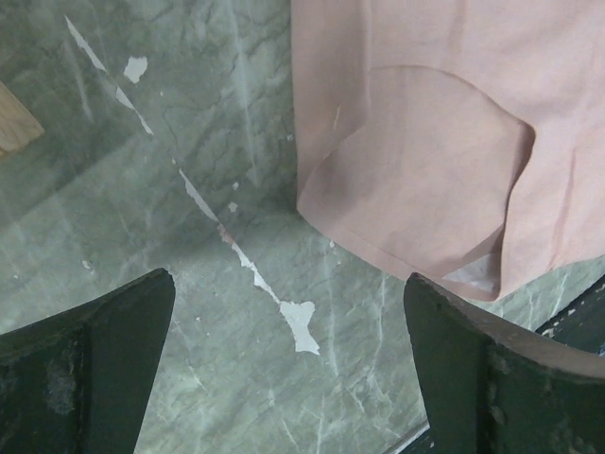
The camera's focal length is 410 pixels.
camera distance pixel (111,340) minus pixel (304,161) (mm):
-69
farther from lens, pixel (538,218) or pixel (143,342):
pixel (538,218)
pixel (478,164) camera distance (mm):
203
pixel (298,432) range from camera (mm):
224
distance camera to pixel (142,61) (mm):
137
